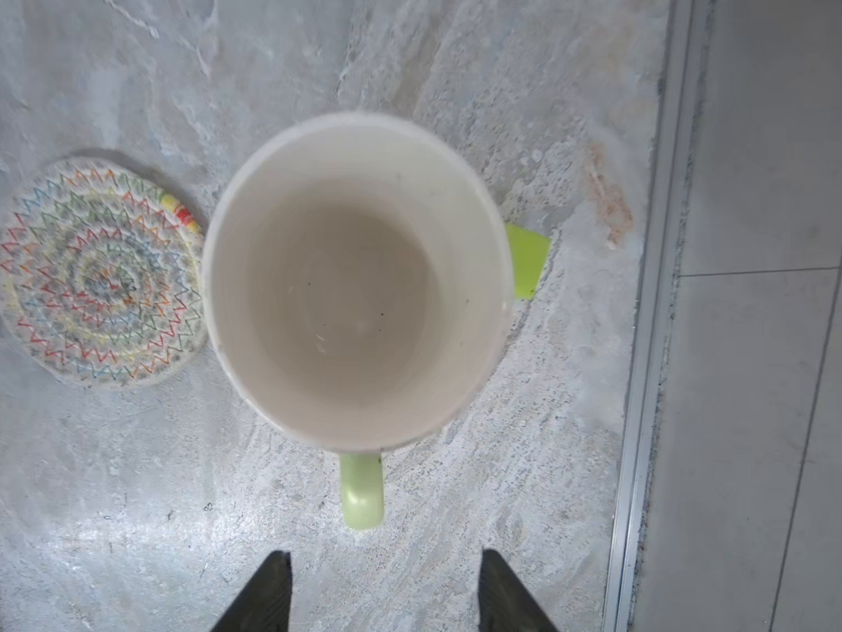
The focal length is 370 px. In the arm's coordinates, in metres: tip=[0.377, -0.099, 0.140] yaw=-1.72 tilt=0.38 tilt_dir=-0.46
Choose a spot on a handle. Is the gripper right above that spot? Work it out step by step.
Handle: at (359, 467)
Going straight down, the gripper lands at: (370, 508)
Gap right in the picture ~ -0.003 m
Gap up in the picture ~ 0.014 m
Picture right, in the arm's axes = (cos(yaw), sin(yaw)) = (cos(-1.72), sin(-1.72)) = (-0.149, -0.989)
Picture up, in the arm's axes = (-sin(yaw), cos(yaw)) = (0.989, -0.149)
Move = gap right * picture right + gap up * picture up = -0.003 * (-0.149, -0.989) + 0.014 * (0.989, -0.149) = (0.014, 0.001) m
Goal = tip + move = (0.377, -0.099) + (0.014, 0.001) = (0.391, -0.098) m
Length of the move = sqrt(0.014**2 + 0.001**2) = 0.014 m
Lined up (within 0.02 m)? 0.014 < 0.02, so yes
